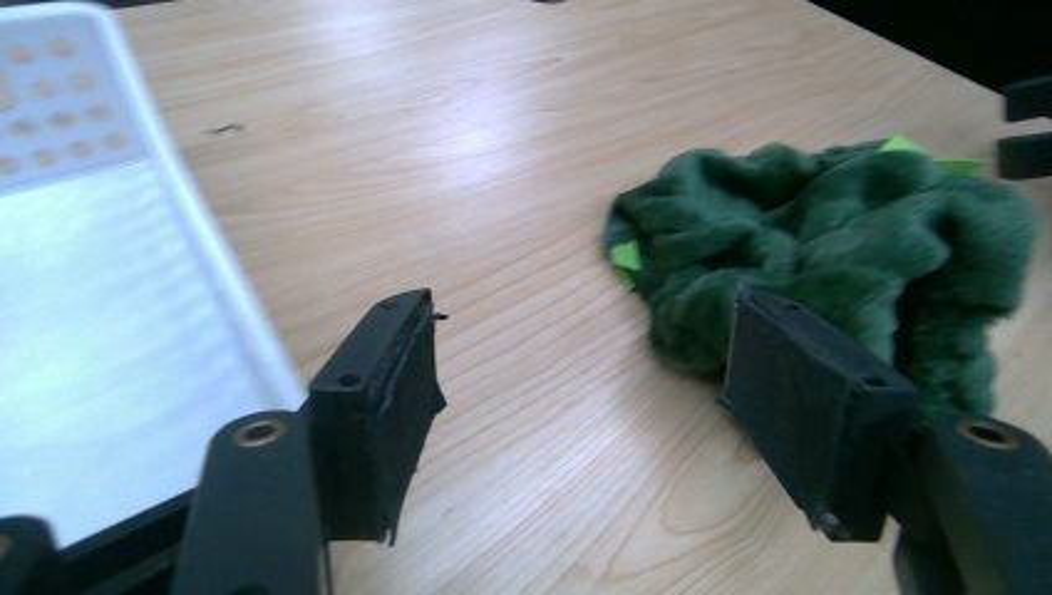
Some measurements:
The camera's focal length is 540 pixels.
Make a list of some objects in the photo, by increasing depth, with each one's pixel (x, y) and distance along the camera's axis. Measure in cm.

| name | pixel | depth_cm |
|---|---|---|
| green cloth | [911, 259] | 16.3 |
| white plastic basket | [132, 333] | 21.5 |

